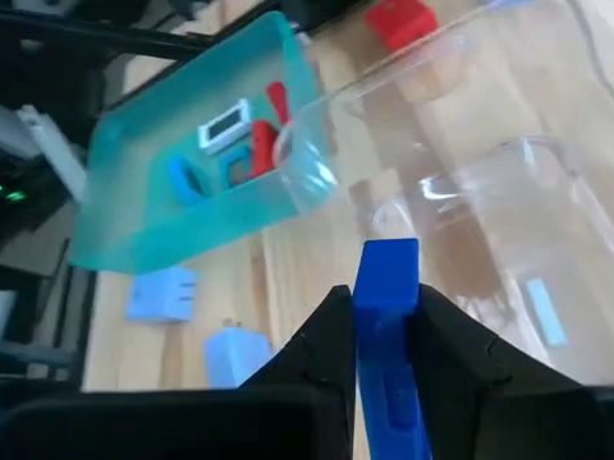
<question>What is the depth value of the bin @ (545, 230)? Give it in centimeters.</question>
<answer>Maybe 24.5 cm.</answer>
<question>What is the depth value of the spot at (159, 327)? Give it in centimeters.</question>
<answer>Maybe 40.3 cm.</answer>
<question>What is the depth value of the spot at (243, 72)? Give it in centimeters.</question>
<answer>Maybe 44.8 cm.</answer>
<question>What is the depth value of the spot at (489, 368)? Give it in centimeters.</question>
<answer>Maybe 6.1 cm.</answer>
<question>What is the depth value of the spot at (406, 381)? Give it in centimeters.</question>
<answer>Maybe 9.9 cm.</answer>
